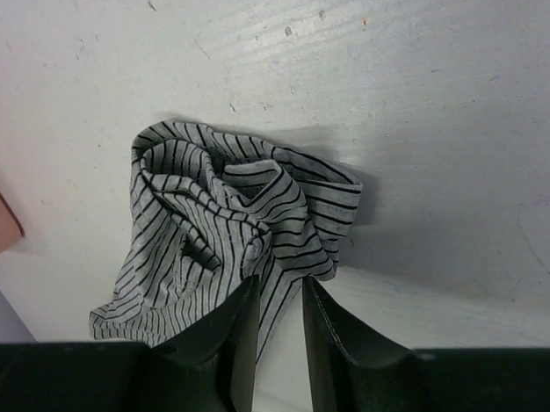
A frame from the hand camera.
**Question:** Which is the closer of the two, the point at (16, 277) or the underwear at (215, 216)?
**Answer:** the underwear at (215, 216)

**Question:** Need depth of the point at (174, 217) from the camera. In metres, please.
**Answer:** ~0.170 m

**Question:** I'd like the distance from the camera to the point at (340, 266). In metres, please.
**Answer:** ~0.158 m

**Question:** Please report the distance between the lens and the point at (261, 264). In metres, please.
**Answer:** ~0.152 m

